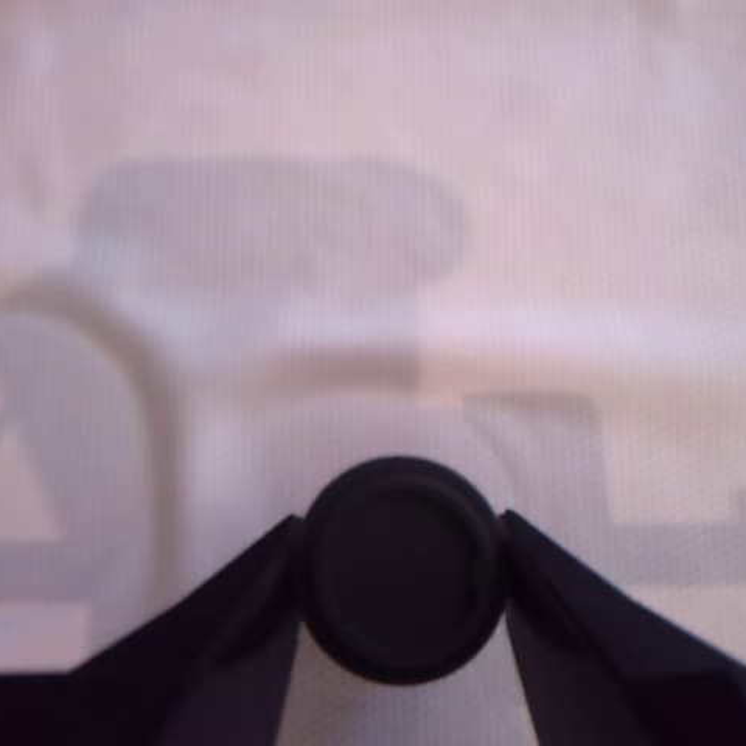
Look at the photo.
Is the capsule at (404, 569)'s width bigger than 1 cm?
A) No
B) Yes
B) Yes
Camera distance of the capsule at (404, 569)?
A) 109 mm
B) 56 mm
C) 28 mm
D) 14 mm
A) 109 mm
